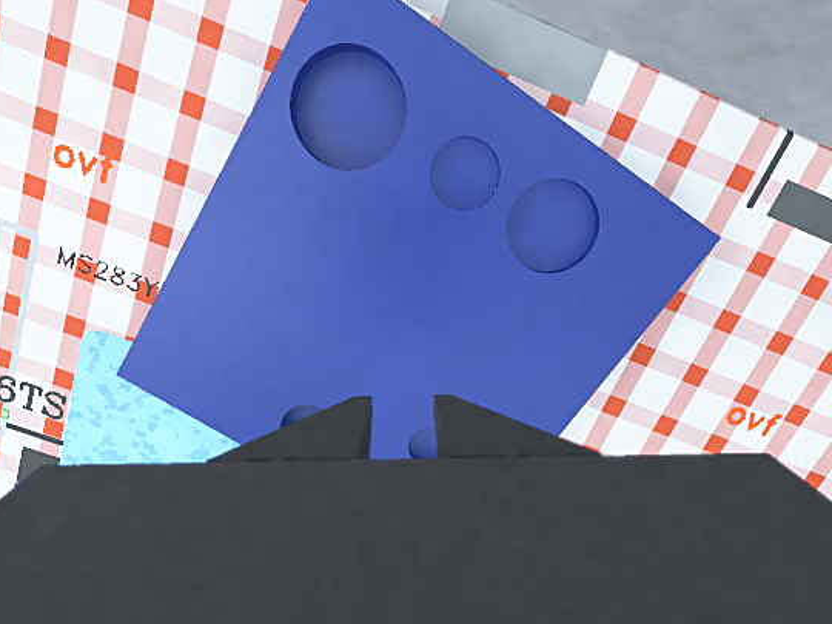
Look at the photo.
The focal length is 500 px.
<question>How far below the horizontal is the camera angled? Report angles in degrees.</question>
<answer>77</answer>
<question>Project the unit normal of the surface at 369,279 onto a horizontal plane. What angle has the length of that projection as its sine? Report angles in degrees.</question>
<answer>0</answer>
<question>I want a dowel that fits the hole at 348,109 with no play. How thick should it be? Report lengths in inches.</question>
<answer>2</answer>
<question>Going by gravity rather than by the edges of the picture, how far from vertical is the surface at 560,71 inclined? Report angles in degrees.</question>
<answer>90</answer>
